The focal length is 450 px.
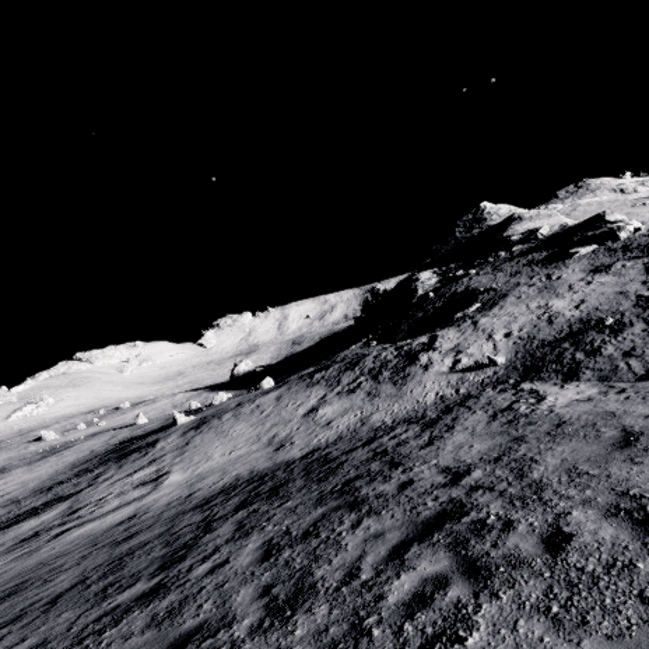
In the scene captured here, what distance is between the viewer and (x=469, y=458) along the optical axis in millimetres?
10717

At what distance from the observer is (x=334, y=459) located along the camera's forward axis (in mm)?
14772

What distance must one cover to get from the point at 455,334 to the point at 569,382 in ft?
41.6

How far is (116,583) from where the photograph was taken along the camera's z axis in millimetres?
9505

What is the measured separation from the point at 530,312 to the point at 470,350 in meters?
5.44

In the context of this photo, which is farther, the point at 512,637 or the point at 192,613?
the point at 192,613

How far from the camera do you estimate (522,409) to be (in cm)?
1408

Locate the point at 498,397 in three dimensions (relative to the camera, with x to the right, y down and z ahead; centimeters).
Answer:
(597, 248, 1664)

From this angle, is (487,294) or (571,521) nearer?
(571,521)

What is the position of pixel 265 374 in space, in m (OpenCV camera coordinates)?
(-10.45, 8.17, 76.30)

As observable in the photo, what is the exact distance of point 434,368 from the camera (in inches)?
941

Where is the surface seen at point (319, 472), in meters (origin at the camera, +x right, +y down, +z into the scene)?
(-0.23, 4.27, 13.67)

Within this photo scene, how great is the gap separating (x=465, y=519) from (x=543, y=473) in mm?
1940

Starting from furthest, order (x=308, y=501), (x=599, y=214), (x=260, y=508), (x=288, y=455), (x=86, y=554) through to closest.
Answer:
(x=599, y=214), (x=288, y=455), (x=86, y=554), (x=260, y=508), (x=308, y=501)

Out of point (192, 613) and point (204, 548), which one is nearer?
point (192, 613)

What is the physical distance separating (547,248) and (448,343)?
2653 cm

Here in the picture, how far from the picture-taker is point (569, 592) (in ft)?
16.7

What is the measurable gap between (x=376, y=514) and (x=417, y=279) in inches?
2058

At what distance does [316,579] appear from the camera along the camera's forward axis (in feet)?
22.9

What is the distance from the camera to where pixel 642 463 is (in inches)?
304

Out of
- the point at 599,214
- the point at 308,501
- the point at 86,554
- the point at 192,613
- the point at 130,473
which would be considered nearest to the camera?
the point at 192,613

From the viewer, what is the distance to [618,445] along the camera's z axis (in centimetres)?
879

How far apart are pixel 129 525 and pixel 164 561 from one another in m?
5.67
